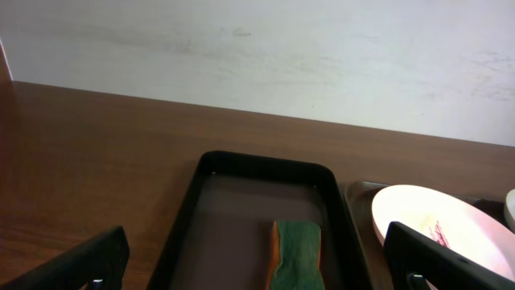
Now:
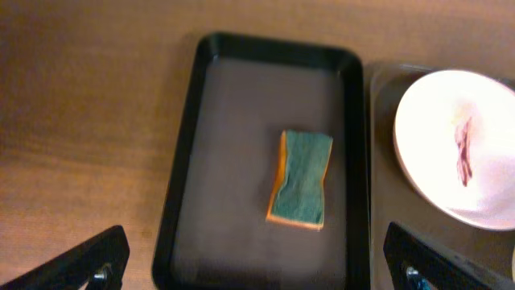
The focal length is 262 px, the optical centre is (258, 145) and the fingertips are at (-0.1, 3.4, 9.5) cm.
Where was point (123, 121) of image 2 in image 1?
[120, 216]
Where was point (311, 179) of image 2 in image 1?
[306, 258]
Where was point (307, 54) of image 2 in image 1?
[288, 170]
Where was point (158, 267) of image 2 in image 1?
out of view
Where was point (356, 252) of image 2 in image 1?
out of view
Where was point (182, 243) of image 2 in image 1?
out of view
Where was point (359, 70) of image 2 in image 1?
[332, 179]
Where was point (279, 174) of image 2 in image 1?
[274, 256]
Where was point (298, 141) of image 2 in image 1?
[289, 226]
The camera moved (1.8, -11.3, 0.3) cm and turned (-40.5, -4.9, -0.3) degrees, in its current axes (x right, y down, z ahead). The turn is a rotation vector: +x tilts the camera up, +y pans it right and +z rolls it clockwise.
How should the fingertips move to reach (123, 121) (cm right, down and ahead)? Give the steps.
Match in image 1: (120, 216)
Lens distortion: small
With the camera's turn undone = (120, 216) rotated by (40.5, 4.9, 0.3) degrees = (140, 21)
Disparity in y = 21 - 121 = -100 px
Pixels from centre = 21 - 145 = -124 px
Depth = (focal length × move down - pixels from centre × move ahead) / disparity = (262 × (-11.3) - (-124) × 0.3) / (-100) = (-2960.6 - (-37.2)) / (-100) = -2923.4 / (-100) = 29.2 cm
Right of the camera ≈ -15.2 cm
Down from the camera ≈ -2.7 cm
Offset = (right, down, depth) - fingertips = (-15.2, -2.7, 29.2) - (-0.1, 3.4, 9.5) = (-15.1, -6.1, 19.7) cm
Between the fingers? no
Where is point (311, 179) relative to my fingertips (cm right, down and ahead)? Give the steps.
Match in image 1: (306, 258)
Lens distortion: small
With the camera's turn undone = (306, 258) rotated by (40.5, 4.9, 0.3) degrees = (328, 65)
Disparity in y = 65 - 179 = -114 px
Pixels from centre = 65 - 145 = -80 px
Depth = (focal length × move down - pixels from centre × move ahead) / disparity = (262 × (-11.3) - (-80) × 0.3) / (-114) = (-2960.6 - (-24)) / (-114) = -2936.6 / (-114) = 25.8 cm
Right of the camera = (x - centre x) × depth / focal length = (311 - 258) × 25.8 / 262 = 5.2 cm
Down from the camera = (y - centre y) × depth / focal length = (179 - 145) × 25.8 / 262 = 3.3 cm
Offset = (right, down, depth) - fingertips = (5.2, 3.3, 25.8) - (-0.1, 3.4, 9.5) = (5.3, -0.1, 16.3) cm
Between the fingers? no
